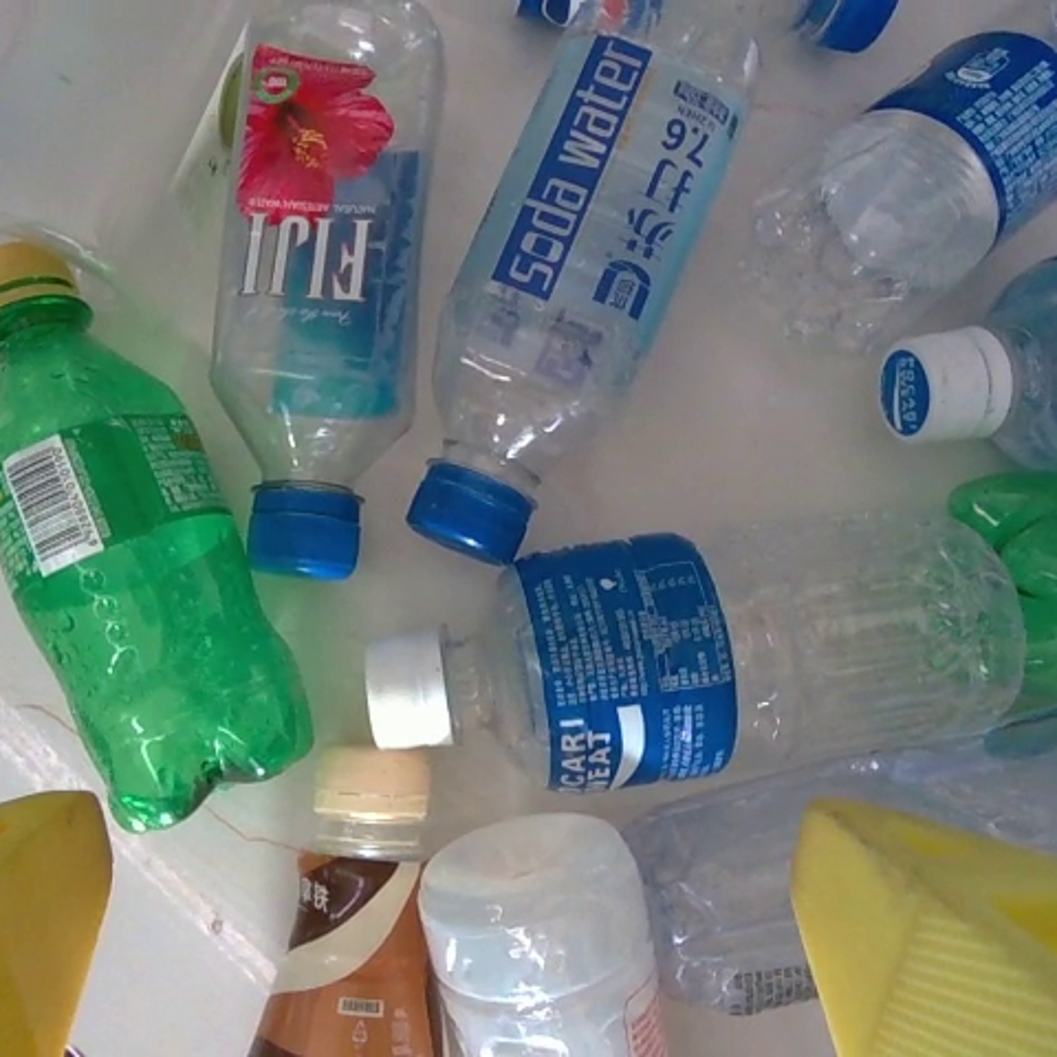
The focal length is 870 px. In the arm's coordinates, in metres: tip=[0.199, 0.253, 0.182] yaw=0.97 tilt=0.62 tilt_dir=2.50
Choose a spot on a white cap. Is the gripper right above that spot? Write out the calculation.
White cap: pixel (410, 692)
Going straight down, the gripper lands at: (438, 738)
Gap right in the image: about -0.007 m
Gap up in the image: about 0.011 m
Image right, in the arm's axes = (cos(yaw), sin(yaw)) = (cos(0.97), sin(0.97)) = (0.565, 0.825)
Image up, in the arm's axes = (-sin(yaw), cos(yaw)) = (-0.825, 0.565)
Move = gap right * image right + gap up * image up = -0.007 * (0.565, 0.825) + 0.011 * (-0.825, 0.565) = (-0.013, 0.000) m
Target = tip + move = (0.199, 0.253) + (-0.013, 0.000) = (0.186, 0.253) m
Length of the move = sqrt((-0.013)^2 + 0.000^2) = 0.013 m
Lined up (within 0.02 m)? 0.013 < 0.02, so yes
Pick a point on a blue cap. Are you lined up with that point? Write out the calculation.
Blue cap: pixel (307, 534)
Going straight down, the gripper lands at: (438, 738)
Gap right in the image: about -0.036 m
Gap up in the image: about 0.052 m
Image right, in the arm's axes = (cos(yaw), sin(yaw)) = (cos(0.97), sin(0.97)) = (0.565, 0.825)
Image up, in the arm's axes = (-sin(yaw), cos(yaw)) = (-0.825, 0.565)
Move = gap right * image right + gap up * image up = -0.036 * (0.565, 0.825) + 0.052 * (-0.825, 0.565) = (-0.063, 0.000) m
Target = tip + move = (0.199, 0.253) + (-0.063, 0.000) = (0.136, 0.253) m
Length of the move = sqrt((-0.063)^2 + 0.000^2) = 0.063 m
Lined up (within 0.02 m)? 0.063 >= 0.02, so no
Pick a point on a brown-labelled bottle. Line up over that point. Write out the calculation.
Brown-labelled bottle: pixel (364, 936)
Going straight down, the gripper lands at: (438, 738)
Gap right in the image: about -0.019 m
Gap up in the image: about -0.050 m
Image right, in the arm's axes = (cos(yaw), sin(yaw)) = (cos(0.97), sin(0.97)) = (0.565, 0.825)
Image up, in the arm's axes = (-sin(yaw), cos(yaw)) = (-0.825, 0.565)
Move = gap right * image right + gap up * image up = -0.019 * (0.565, 0.825) + (-0.050) * (-0.825, 0.565) = (0.031, -0.044) m
Target = tip + move = (0.199, 0.253) + (0.031, -0.044) = (0.230, 0.209) m
Length of the move = sqrt(0.031^2 + (-0.044)^2) = 0.054 m
Lined up already (within 0.02 m)? 0.054 >= 0.02, so no
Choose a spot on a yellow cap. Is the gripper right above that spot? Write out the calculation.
Yellow cap: pixel (18, 276)
Going straight down, the gripper lands at: (438, 738)
Gap right in the image: about -0.115 m
Gap up in the image: about 0.121 m
Image right, in the arm's axes = (cos(yaw), sin(yaw)) = (cos(0.97), sin(0.97)) = (0.565, 0.825)
Image up, in the arm's axes = (-sin(yaw), cos(yaw)) = (-0.825, 0.565)
Move = gap right * image right + gap up * image up = -0.115 * (0.565, 0.825) + 0.121 * (-0.825, 0.565) = (-0.165, -0.027) m
Target = tip + move = (0.199, 0.253) + (-0.165, -0.027) = (0.034, 0.226) m
Length of the move = sqrt((-0.165)^2 + (-0.027)^2) = 0.167 m
Lined up (within 0.02 m)? 0.167 >= 0.02, so no
